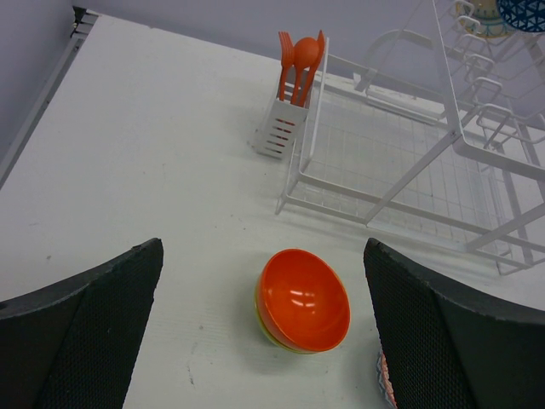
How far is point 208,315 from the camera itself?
39.0 centimetres

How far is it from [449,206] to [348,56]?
0.360 m

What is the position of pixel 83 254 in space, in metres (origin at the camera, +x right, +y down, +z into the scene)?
(-0.230, 0.056, 0.389)

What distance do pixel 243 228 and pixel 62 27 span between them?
514 millimetres

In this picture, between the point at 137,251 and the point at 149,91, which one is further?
the point at 149,91

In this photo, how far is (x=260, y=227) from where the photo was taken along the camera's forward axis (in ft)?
1.536

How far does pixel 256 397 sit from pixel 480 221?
48.3cm

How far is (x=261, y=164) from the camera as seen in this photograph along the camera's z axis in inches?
20.73

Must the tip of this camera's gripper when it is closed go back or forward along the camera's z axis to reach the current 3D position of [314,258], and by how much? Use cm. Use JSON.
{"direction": "forward", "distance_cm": 24.5}

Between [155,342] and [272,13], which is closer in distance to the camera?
[155,342]

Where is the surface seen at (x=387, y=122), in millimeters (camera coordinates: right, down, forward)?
(219, -170, 662)

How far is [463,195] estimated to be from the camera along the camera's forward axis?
0.612 meters

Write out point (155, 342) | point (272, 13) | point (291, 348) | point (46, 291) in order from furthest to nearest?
1. point (272, 13)
2. point (155, 342)
3. point (291, 348)
4. point (46, 291)

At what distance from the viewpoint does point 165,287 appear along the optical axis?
1.291ft

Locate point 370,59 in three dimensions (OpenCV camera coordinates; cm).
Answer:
(18.3, -29.2, 65.2)

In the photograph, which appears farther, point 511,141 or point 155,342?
point 511,141

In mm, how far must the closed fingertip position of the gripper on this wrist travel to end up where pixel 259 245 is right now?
307

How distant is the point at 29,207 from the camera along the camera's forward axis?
0.401 meters

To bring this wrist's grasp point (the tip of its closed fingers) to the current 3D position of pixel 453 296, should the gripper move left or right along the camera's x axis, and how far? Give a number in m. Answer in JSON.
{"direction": "right", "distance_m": 0.051}

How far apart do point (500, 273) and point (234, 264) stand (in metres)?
0.436

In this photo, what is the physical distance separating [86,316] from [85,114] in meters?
0.491

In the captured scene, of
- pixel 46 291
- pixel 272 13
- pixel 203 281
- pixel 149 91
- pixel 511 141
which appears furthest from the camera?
pixel 511 141

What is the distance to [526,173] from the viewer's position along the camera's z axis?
313mm

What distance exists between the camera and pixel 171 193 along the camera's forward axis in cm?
46.0

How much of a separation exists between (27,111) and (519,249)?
2.766 ft

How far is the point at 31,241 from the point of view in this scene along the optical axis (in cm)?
38.2

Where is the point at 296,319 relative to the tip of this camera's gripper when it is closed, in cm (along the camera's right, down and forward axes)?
(2.9, 10.1, 22.6)
